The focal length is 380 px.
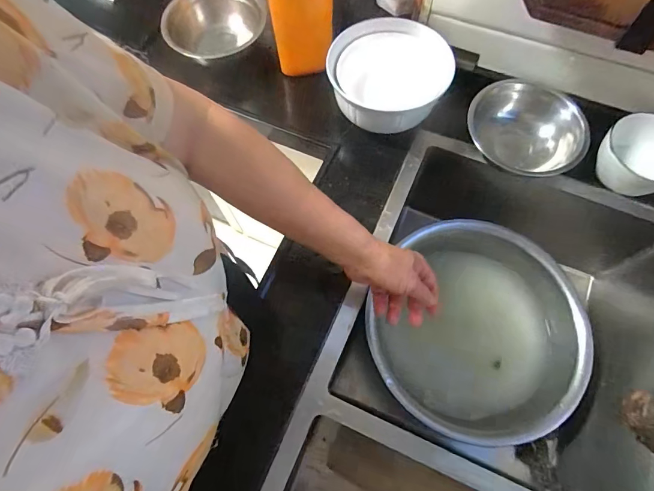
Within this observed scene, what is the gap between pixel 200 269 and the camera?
303 millimetres

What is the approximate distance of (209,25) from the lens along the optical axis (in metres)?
0.677

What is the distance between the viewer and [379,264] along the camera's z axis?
1.345 ft

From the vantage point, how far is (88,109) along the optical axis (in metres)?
0.245

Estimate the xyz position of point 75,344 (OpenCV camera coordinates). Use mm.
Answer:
(-148, 58, 224)

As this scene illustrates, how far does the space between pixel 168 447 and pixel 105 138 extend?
209 millimetres

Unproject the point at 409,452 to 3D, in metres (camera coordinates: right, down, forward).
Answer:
(0.094, 0.237, 0.437)

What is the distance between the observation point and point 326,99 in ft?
2.227

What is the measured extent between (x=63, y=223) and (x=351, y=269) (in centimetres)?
27.3

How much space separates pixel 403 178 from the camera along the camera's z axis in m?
0.572

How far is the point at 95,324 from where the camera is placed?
0.238m

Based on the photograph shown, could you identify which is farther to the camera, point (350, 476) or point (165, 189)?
point (350, 476)

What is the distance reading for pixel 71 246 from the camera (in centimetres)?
22.8

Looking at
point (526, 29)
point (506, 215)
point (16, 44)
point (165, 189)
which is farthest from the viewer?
point (506, 215)

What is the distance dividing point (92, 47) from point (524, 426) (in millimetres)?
655

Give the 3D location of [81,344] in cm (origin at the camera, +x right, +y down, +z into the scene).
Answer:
(-14.7, 5.9, 22.8)

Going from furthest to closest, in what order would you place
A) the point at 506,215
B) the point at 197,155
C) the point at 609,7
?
the point at 506,215 → the point at 609,7 → the point at 197,155

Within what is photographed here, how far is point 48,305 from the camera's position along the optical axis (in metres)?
0.206

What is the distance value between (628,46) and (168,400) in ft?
1.936

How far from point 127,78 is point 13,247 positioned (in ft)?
0.466

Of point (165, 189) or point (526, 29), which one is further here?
point (526, 29)

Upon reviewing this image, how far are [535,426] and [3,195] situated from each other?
0.640 m
